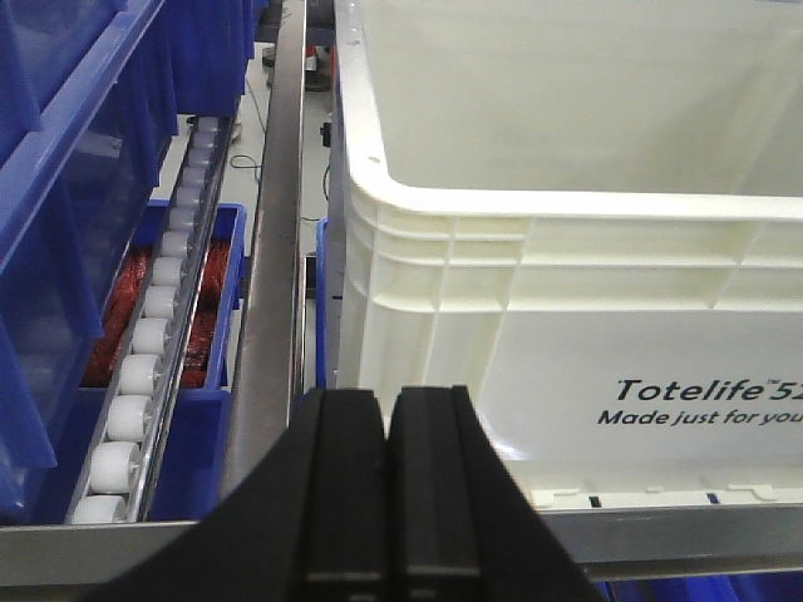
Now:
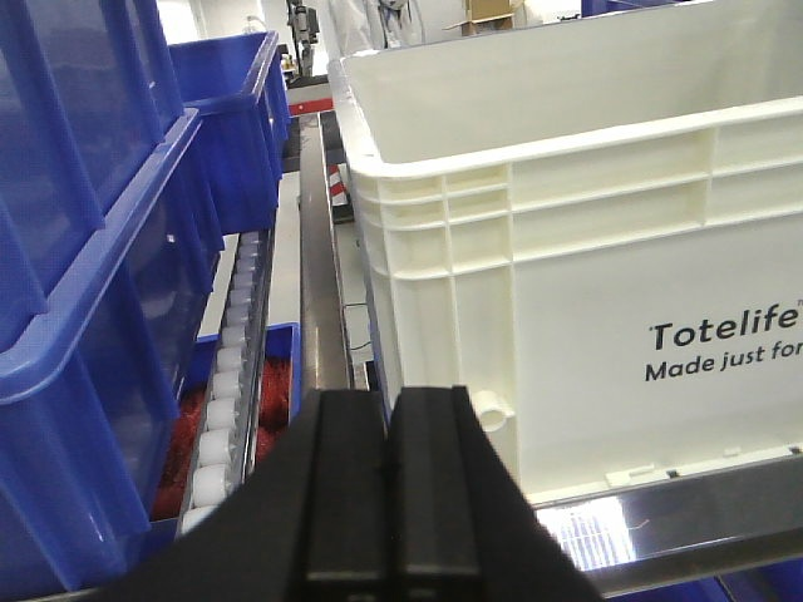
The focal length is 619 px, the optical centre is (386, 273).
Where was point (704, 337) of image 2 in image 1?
[667, 396]
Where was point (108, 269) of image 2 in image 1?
[40, 190]
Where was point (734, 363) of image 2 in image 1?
[687, 421]
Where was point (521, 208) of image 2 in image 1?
[531, 262]
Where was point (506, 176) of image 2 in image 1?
[526, 227]
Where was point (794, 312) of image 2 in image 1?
[761, 389]
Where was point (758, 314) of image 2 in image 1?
[726, 385]
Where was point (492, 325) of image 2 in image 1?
[464, 358]
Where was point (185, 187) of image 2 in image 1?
[142, 65]
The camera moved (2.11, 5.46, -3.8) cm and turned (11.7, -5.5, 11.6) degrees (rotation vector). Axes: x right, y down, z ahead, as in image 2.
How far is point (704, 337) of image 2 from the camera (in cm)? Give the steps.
Match in image 1: (667, 396)
Lens distortion: small
Corrected for the turn = (667, 396) rotated by (-11.7, 5.5, -11.6) degrees = (796, 471)
Disparity in y = 471 - 337 = 134 px
Pixels from centre = 471 - 273 = 198 px
Depth = (focal length × move down - pixels from centre × move ahead) / disparity = (619 × 5.46 - 198 × (-3.8)) / 134 = (3379.74 - (-752.4)) / 134 = 4132.14 / 134 = 30.8 cm
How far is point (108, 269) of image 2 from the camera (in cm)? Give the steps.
Match in image 1: (40, 190)
Lens distortion: small
Corrected for the turn = (40, 190) rotated by (-11.7, 5.5, -11.6) degrees = (116, 380)
Disparity in y = 380 - 269 = 111 px
Pixels from centre = 380 - 273 = 107 px
Depth = (focal length × move down - pixels from centre × move ahead) / disparity = (619 × 5.46 - 107 × (-3.8)) / 111 = (3379.74 - (-406.6)) / 111 = 3786.34 / 111 = 34.1 cm
